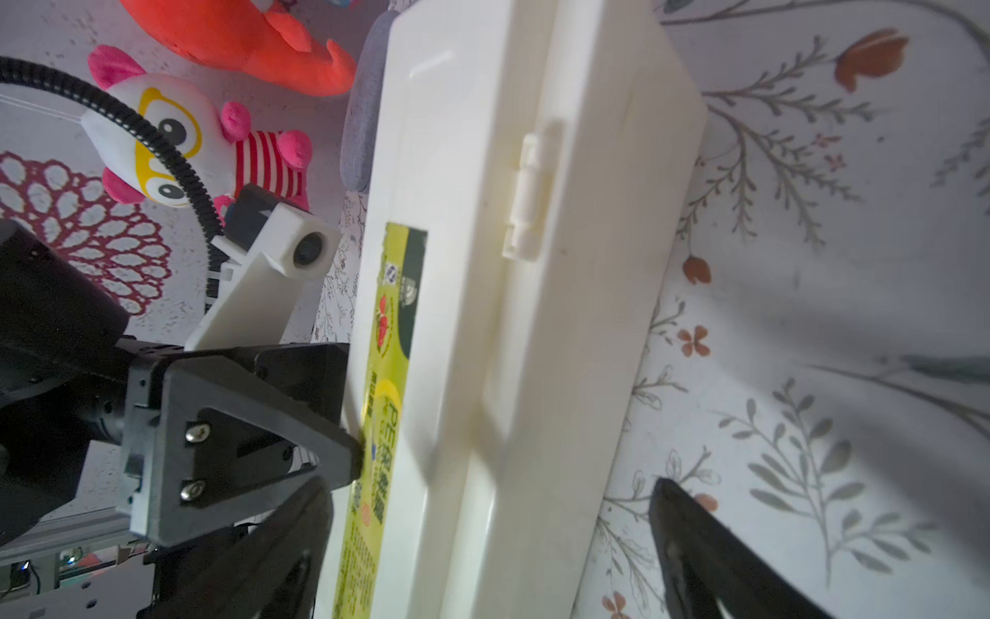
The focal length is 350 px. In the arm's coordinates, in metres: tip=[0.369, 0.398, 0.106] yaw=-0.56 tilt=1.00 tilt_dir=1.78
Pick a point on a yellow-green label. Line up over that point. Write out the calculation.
Yellow-green label: at (400, 272)
Where the gripper would land: (524, 491)
Gap right in the image: about -0.035 m
Gap up in the image: about 0.065 m
Image right, in the arm's axes = (cos(yaw), sin(yaw)) = (cos(-0.56), sin(-0.56)) = (0.847, -0.531)
Image up, in the arm's axes = (-sin(yaw), cos(yaw)) = (0.531, 0.847)
Move = gap right * image right + gap up * image up = -0.035 * (0.847, -0.531) + 0.065 * (0.531, 0.847) = (0.005, 0.074) m
New position = tip + move = (0.369, 0.398) + (0.005, 0.074) = (0.374, 0.472) m
Distance to move = sqrt(0.005^2 + 0.074^2) = 0.074 m
Lined up before moving (within 0.02 m)? 0.074 >= 0.02, so no
